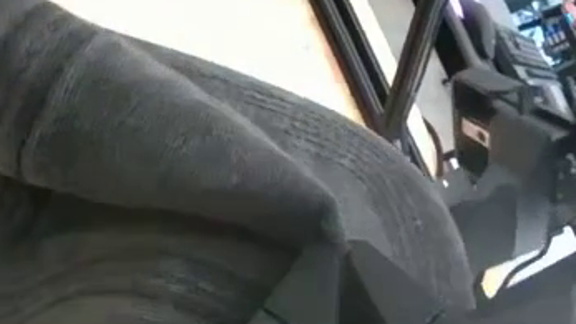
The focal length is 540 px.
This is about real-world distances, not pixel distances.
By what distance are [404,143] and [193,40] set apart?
11.78 inches

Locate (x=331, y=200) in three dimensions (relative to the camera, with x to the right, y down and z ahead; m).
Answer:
(0.009, 0.008, 0.107)

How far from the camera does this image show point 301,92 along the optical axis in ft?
1.796

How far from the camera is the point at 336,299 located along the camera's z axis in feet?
0.256

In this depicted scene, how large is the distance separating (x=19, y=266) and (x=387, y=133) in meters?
0.535

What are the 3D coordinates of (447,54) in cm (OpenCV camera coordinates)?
(26.4, -17.8, 89.4)

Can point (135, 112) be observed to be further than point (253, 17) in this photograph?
No

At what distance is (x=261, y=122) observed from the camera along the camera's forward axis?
0.409ft

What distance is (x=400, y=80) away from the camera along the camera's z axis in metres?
0.626

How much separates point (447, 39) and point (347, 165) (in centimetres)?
81.9

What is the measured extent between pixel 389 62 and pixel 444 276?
0.613 m

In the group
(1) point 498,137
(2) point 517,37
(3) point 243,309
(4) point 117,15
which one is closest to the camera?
(3) point 243,309

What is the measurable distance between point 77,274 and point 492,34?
3.038ft

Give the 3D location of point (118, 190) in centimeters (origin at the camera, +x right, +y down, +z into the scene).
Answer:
(-3.5, 0.6, 11.0)

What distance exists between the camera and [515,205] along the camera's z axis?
20.2 centimetres

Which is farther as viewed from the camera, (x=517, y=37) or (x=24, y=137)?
(x=517, y=37)

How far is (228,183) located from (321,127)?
34 mm

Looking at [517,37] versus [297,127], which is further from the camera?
[517,37]

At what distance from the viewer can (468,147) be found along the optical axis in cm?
26.5

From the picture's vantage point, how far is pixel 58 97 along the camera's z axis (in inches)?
4.26

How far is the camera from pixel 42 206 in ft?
0.406

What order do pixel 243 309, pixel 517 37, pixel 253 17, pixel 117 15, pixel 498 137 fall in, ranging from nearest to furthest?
pixel 243 309, pixel 498 137, pixel 117 15, pixel 253 17, pixel 517 37

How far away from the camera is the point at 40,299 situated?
115 millimetres
